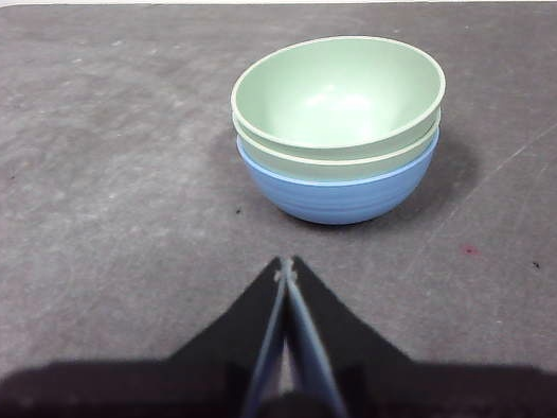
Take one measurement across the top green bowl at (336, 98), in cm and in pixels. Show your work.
Physical size ≈ 12.6 cm
Edges: (232, 98), (441, 98)
Size in the image = 441 − 232 = 209 px
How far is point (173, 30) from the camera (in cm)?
72.9
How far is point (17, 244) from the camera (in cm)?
34.2
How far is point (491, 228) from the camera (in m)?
0.31
